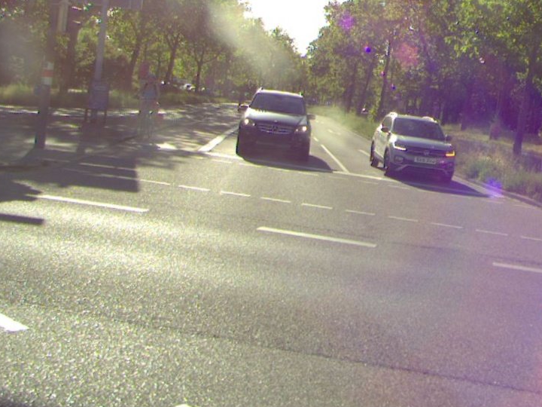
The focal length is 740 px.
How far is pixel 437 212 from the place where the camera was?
1259 cm

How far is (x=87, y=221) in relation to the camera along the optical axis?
8812mm

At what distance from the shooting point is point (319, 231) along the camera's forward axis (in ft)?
31.4

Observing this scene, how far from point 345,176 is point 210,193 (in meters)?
5.53

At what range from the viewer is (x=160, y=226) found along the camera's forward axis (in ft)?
29.0

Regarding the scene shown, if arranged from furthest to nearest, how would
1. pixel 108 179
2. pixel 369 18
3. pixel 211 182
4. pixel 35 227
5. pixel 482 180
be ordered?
1. pixel 369 18
2. pixel 482 180
3. pixel 211 182
4. pixel 108 179
5. pixel 35 227

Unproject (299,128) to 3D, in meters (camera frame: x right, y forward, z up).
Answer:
(0.81, 19.74, 1.90)

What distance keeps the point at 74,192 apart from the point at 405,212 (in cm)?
501

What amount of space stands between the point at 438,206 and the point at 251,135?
7.22 metres

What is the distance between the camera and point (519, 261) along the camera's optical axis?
8938 mm

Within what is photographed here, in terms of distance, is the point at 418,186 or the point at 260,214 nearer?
the point at 260,214

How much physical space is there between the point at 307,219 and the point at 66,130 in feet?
37.2

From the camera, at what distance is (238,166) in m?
16.8

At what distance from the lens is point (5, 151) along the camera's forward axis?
15036mm

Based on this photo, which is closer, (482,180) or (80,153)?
(80,153)

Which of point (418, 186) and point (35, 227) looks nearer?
point (35, 227)

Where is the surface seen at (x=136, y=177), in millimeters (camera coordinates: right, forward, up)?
(-2178, 13172, 449)

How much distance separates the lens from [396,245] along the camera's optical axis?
9.24 meters

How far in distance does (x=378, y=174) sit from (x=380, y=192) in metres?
3.81

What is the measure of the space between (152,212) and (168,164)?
5.83 metres

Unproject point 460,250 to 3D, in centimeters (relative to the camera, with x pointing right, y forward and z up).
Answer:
(242, 933, -59)

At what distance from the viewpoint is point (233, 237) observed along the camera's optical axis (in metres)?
8.62

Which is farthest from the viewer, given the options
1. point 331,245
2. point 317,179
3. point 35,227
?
point 317,179
